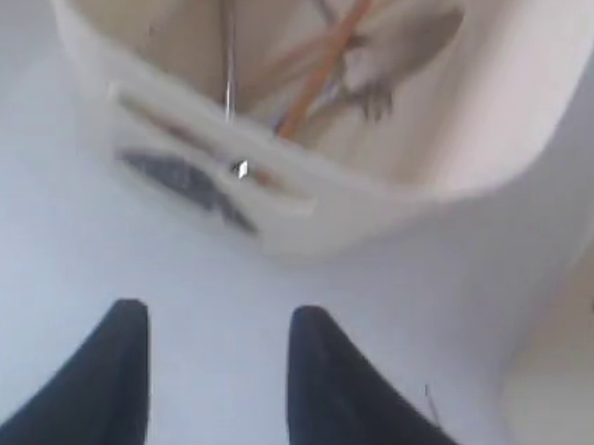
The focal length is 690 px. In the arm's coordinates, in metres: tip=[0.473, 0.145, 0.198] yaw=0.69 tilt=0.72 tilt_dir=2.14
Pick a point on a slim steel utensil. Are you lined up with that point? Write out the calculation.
Slim steel utensil: pixel (226, 18)
Where the gripper would land if it went straight down: (172, 414)
Gap right in the picture ~ 0.021 m
Gap up in the picture ~ 0.202 m
Picture right, in the arm's axes = (cos(yaw), sin(yaw)) = (cos(0.69), sin(0.69)) = (0.771, 0.637)
Picture up, in the arm's axes = (-sin(yaw), cos(yaw)) = (-0.637, 0.771)
Move = gap right * picture right + gap up * picture up = 0.021 * (0.771, 0.637) + 0.202 * (-0.637, 0.771) = (-0.112, 0.169) m
Goal = tip + move = (0.473, 0.145) + (-0.112, 0.169) = (0.361, 0.314) m
Length of the move = sqrt((-0.112)**2 + 0.169**2) = 0.203 m
Lined up (within 0.02 m)? 0.203 >= 0.02, so no
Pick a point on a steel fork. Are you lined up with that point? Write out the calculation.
Steel fork: pixel (382, 89)
Where the gripper would land if it went straight down: (172, 414)
Gap right in the picture ~ 0.107 m
Gap up in the picture ~ 0.169 m
Picture right, in the arm's axes = (cos(yaw), sin(yaw)) = (cos(0.69), sin(0.69)) = (0.771, 0.637)
Picture up, in the arm's axes = (-sin(yaw), cos(yaw)) = (-0.637, 0.771)
Move = gap right * picture right + gap up * picture up = 0.107 * (0.771, 0.637) + 0.169 * (-0.637, 0.771) = (-0.025, 0.198) m
Goal = tip + move = (0.473, 0.145) + (-0.025, 0.198) = (0.448, 0.343) m
Length of the move = sqrt((-0.025)**2 + 0.198**2) = 0.200 m
Lined up (within 0.02 m)? 0.200 >= 0.02, so no
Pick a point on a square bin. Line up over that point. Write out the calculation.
Square bin: pixel (575, 372)
Where the gripper would land if it went straight down: (172, 414)
Gap right in the picture ~ 0.165 m
Gap up in the picture ~ 0.018 m
Picture right, in the arm's axes = (cos(yaw), sin(yaw)) = (cos(0.69), sin(0.69)) = (0.771, 0.637)
Picture up, in the arm's axes = (-sin(yaw), cos(yaw)) = (-0.637, 0.771)
Move = gap right * picture right + gap up * picture up = 0.165 * (0.771, 0.637) + 0.018 * (-0.637, 0.771) = (0.116, 0.119) m
Goal = tip + move = (0.473, 0.145) + (0.116, 0.119) = (0.589, 0.264) m
Length of the move = sqrt(0.116**2 + 0.119**2) = 0.166 m
Lined up to begin with (within 0.02 m)? 0.166 >= 0.02, so no
